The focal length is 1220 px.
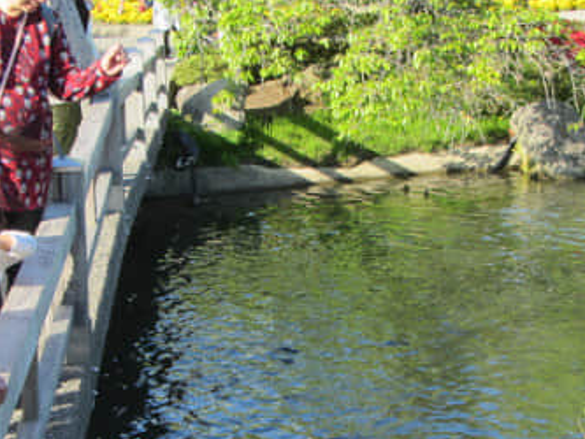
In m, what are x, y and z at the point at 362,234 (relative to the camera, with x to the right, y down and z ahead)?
(0.80, 0.17, 14.02)

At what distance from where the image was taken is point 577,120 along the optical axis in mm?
18257

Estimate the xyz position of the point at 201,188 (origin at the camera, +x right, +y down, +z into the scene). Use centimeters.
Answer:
(-124, -42, 1664)

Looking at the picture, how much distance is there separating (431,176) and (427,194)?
1.48m

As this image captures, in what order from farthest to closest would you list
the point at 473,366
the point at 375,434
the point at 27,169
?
the point at 473,366
the point at 375,434
the point at 27,169

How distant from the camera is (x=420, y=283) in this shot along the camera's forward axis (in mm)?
11837

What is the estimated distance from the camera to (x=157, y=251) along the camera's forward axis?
1341 cm

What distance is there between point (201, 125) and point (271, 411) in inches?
372

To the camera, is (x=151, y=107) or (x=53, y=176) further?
(x=151, y=107)

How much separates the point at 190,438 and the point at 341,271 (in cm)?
479

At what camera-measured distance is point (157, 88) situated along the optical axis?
1434 centimetres

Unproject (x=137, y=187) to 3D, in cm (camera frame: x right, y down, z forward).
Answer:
(-133, -28, 1050)

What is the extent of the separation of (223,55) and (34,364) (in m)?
13.1

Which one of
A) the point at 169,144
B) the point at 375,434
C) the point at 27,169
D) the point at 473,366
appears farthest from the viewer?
the point at 169,144

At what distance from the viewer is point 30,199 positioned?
16.1 feet

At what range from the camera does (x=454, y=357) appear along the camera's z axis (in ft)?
31.3

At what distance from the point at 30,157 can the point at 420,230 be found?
9.63 meters

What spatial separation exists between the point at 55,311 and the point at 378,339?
5.06 m

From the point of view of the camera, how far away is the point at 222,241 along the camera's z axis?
45.3 feet

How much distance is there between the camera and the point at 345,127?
17.2 m

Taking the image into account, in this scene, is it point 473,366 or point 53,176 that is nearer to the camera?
point 53,176

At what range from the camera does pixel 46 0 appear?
17.0 feet

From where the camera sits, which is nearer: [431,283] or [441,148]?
[431,283]
